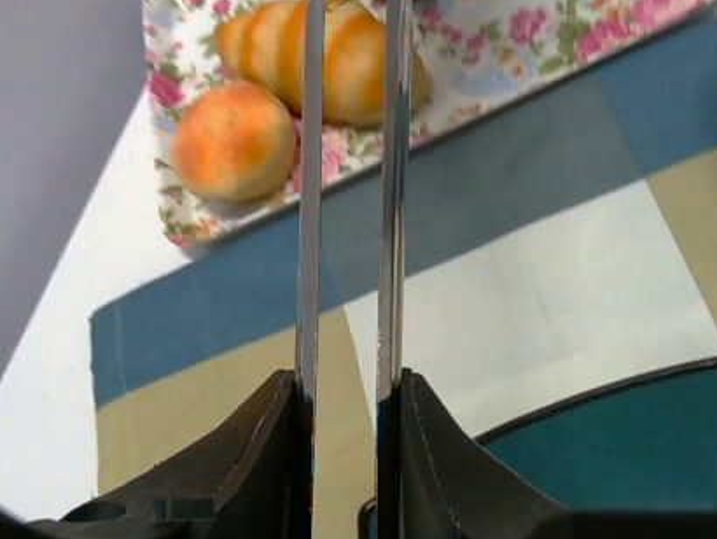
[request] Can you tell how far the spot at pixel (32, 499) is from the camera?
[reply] 363 millimeters.
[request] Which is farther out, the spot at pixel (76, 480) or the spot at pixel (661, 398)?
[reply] The spot at pixel (76, 480).
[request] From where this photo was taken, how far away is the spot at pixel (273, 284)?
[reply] 336 millimeters.
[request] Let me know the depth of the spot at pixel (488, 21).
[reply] 339 millimeters.
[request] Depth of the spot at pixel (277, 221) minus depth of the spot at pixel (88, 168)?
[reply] -110 millimeters.
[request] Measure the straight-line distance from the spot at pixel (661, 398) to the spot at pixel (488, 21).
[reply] 203 millimeters.
